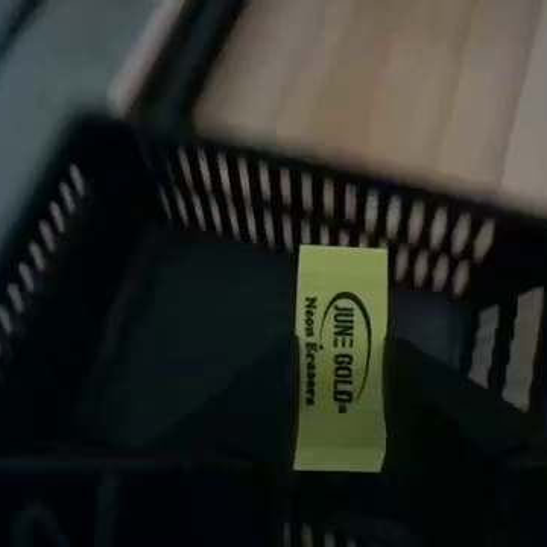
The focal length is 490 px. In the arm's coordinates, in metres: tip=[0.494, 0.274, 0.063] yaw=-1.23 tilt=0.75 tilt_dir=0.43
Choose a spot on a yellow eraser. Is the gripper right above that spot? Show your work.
Yellow eraser: pixel (342, 357)
Going straight down, the gripper lands at: (349, 363)
Offset right in the image ≈ -0.001 m
Offset up in the image ≈ -0.001 m
Image right, in the arm's axes = (cos(yaw), sin(yaw)) = (cos(-1.23), sin(-1.23)) = (0.334, -0.942)
Image up, in the arm's axes = (-sin(yaw), cos(yaw)) = (0.942, 0.334)
Move = offset right * image right + offset up * image up = -0.001 * (0.334, -0.942) + (-0.001) * (0.942, 0.334) = (-0.001, 0.001) m
Goal = tip + move = (0.494, 0.274) + (-0.001, 0.001) = (0.493, 0.275) m
Distance to move = sqrt((-0.001)^2 + 0.001^2) = 0.001 m
Lined up (within 0.02 m)? 0.001 < 0.02, so yes
